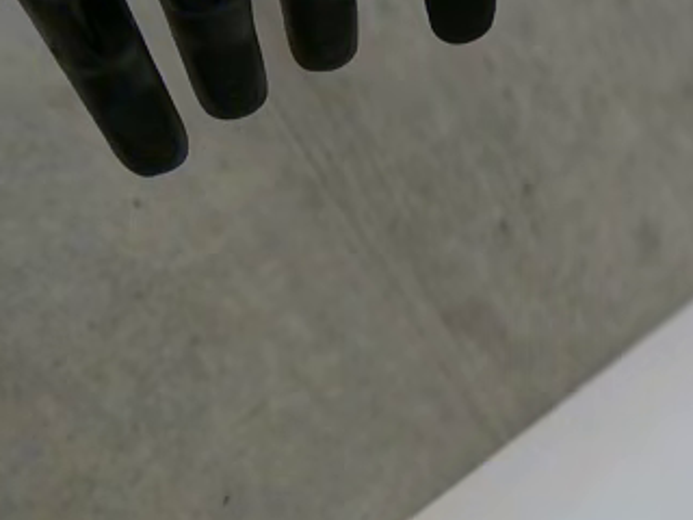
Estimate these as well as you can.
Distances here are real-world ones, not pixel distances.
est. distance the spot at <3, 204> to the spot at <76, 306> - 84 mm
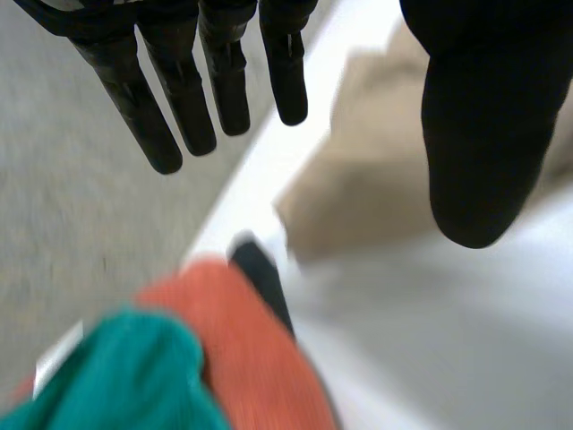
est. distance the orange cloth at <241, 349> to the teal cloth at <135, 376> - 77 mm
